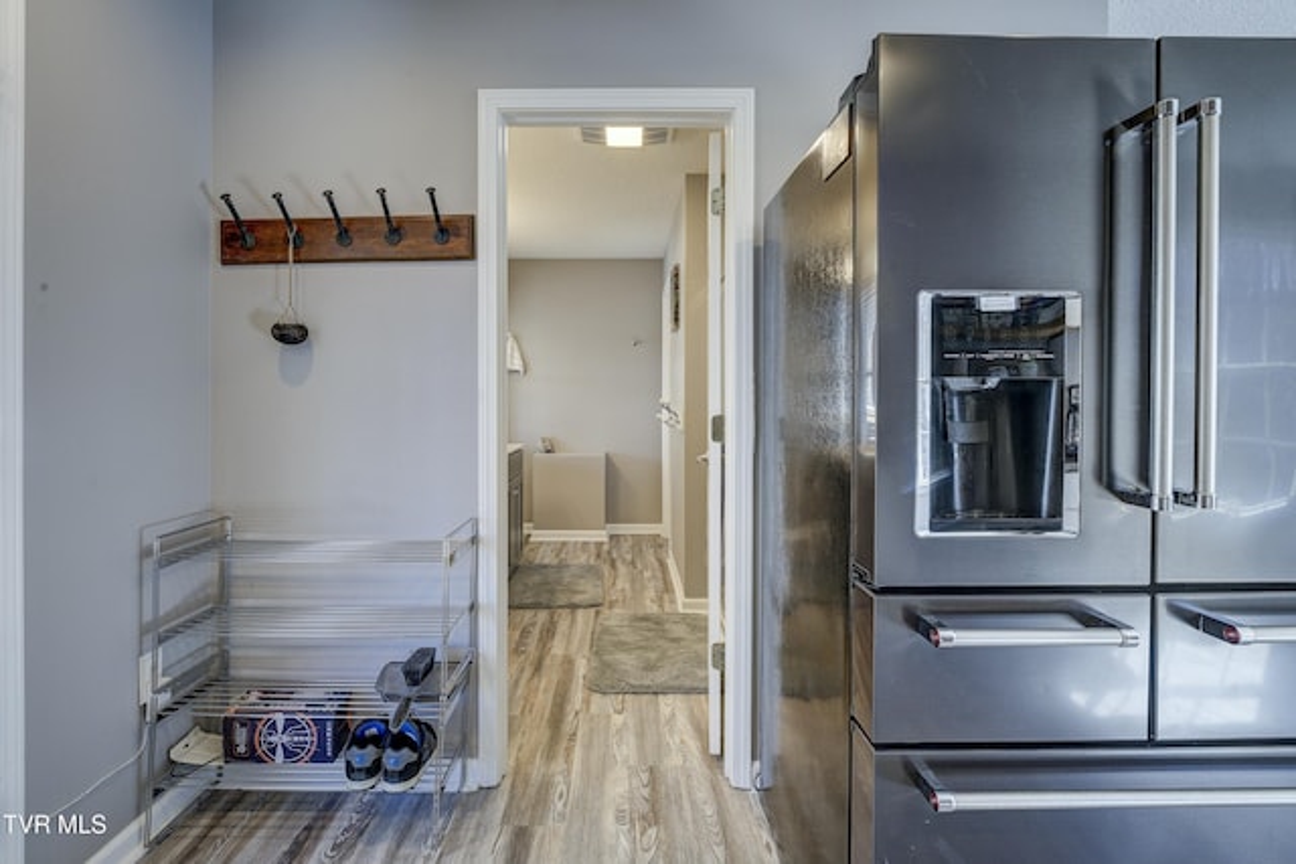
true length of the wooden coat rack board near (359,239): 0.71 m.
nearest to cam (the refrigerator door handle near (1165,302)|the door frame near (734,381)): The refrigerator door handle.
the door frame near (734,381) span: 1.98 m.
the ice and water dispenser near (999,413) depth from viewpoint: 1.22 m.
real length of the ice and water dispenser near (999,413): 0.42 m.
